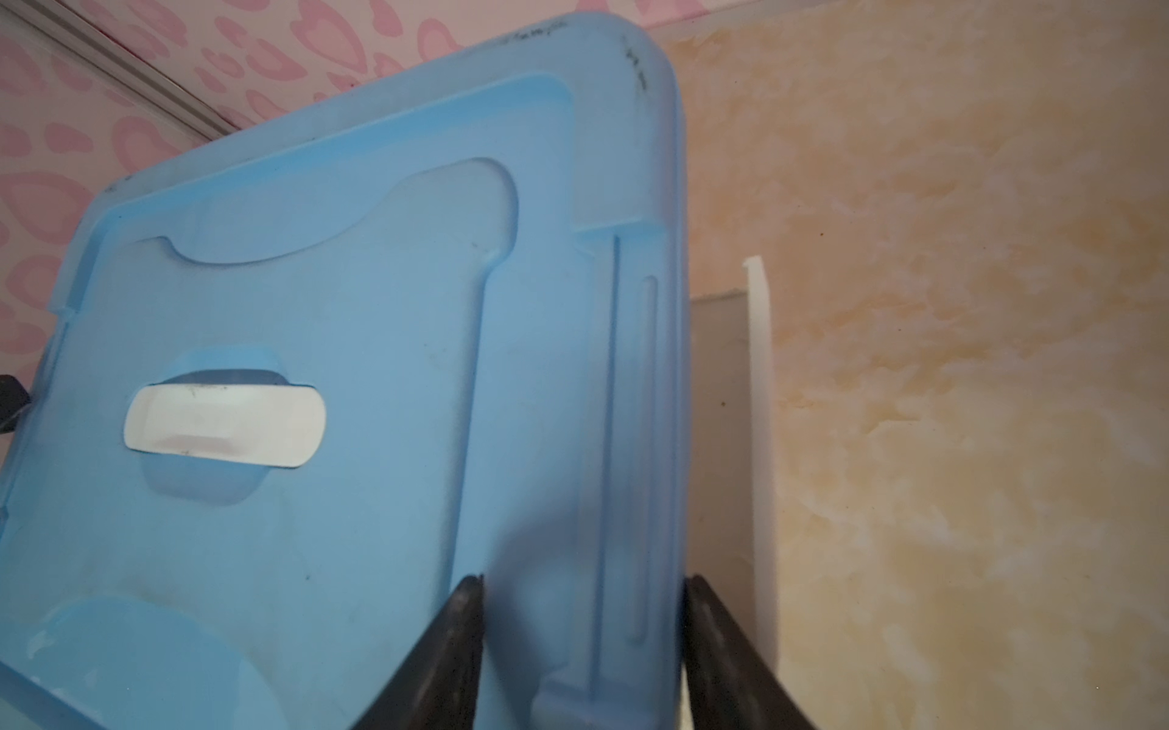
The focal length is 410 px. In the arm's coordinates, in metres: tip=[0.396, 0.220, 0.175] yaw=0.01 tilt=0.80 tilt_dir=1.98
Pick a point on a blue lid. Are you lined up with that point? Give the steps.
Blue lid: pixel (420, 249)
Going straight down, the gripper lands at: (576, 600)
Gap right in the picture ≈ -0.048 m
Gap up in the picture ≈ 0.088 m
Picture right, in the arm's axes = (cos(yaw), sin(yaw)) = (cos(0.01), sin(0.01)) = (1.000, 0.010)
Picture up, in the arm's axes = (-sin(yaw), cos(yaw)) = (-0.010, 1.000)
Move = gap right · picture right + gap up · picture up = -0.048 · (1.000, 0.010) + 0.088 · (-0.010, 1.000) = (-0.049, 0.088) m
Goal = tip + move = (0.396, 0.220) + (-0.049, 0.088) = (0.347, 0.308) m
Length of the move = √((-0.049)² + 0.088²) = 0.101 m
Lined up (within 0.02 m)? 0.101 ≥ 0.02, so no
